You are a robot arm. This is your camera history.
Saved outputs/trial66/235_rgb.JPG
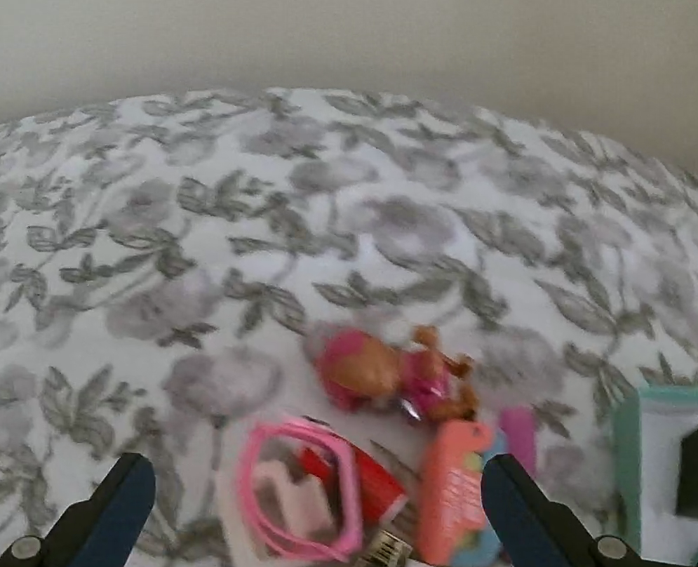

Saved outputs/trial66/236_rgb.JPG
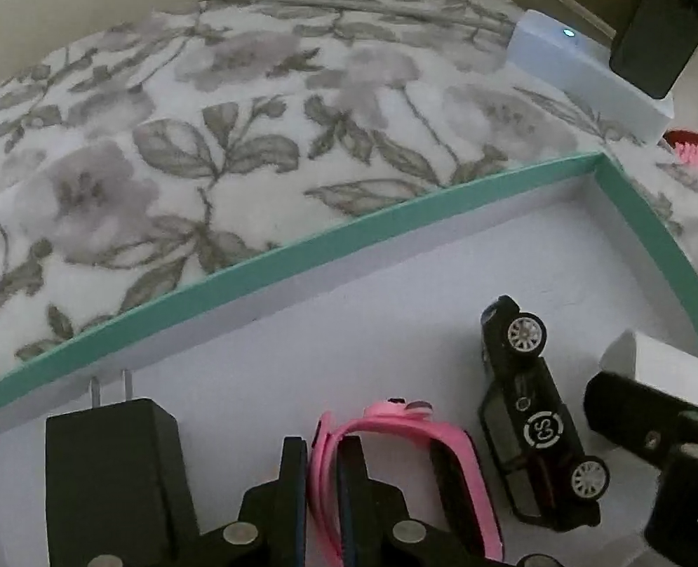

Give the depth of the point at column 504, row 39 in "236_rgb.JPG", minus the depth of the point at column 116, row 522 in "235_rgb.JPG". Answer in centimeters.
18.5 centimeters.
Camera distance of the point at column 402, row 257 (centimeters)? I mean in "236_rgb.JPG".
15.6 centimeters.
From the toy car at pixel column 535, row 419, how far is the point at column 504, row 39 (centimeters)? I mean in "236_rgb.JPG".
26.9 centimeters.
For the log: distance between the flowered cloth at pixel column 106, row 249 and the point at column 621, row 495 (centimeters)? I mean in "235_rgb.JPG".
37.8 centimeters.
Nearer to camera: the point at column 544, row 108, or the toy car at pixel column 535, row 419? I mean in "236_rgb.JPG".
The toy car at pixel column 535, row 419.
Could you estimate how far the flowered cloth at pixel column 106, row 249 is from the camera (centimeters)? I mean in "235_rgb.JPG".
29.2 centimeters.
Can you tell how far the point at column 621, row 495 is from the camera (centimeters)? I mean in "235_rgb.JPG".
17.5 centimeters.
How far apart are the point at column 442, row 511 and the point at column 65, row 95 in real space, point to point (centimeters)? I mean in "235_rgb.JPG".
63.7 centimeters.
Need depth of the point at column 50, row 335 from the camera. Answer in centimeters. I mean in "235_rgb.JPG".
23.8 centimeters.
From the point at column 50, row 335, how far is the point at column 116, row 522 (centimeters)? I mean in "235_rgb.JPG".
22.3 centimeters.
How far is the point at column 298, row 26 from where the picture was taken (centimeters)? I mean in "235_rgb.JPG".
39.2 centimeters.
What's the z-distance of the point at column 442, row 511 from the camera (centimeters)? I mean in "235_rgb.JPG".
16.7 centimeters.
